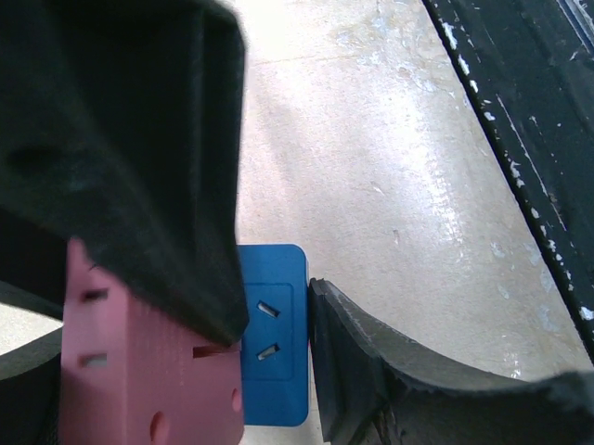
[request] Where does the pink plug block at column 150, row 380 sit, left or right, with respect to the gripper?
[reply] Left, judging by the image.
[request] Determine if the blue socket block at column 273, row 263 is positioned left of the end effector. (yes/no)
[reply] no
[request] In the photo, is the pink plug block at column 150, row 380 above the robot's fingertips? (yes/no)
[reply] No.
